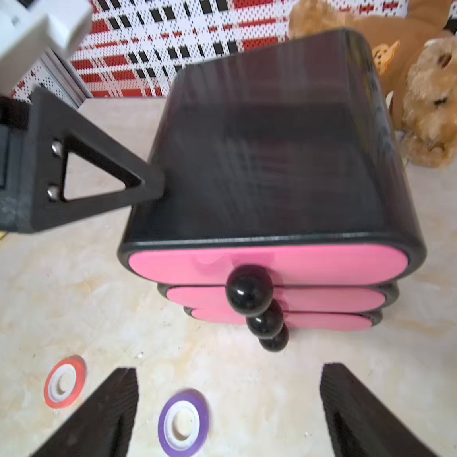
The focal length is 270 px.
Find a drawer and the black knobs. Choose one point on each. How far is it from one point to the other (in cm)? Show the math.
Drawer: at (337, 263), depth ≈ 15.4 cm
Black knobs: at (250, 289), depth ≈ 15.8 cm
Gap in the image plane ≈ 5.2 cm
Depth gap = 15.8 - 15.4 = 0.4 cm
Distance = √(gap in the image plane² + depth gap²) = √(5.2² + 0.4²) = 5.2 cm
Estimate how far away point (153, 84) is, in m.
0.66
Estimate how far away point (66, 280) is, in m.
0.43
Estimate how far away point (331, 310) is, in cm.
22.2
